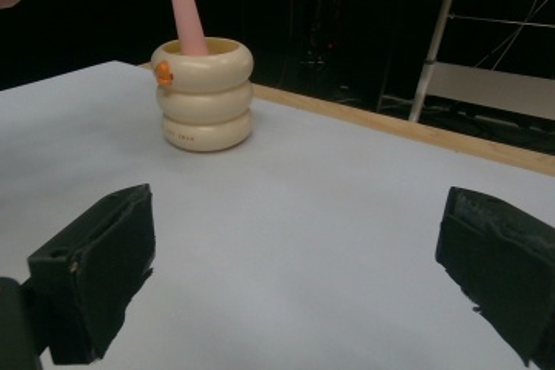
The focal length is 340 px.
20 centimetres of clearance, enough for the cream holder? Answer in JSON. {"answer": true}
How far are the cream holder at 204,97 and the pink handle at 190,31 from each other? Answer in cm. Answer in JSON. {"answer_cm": 6.4}
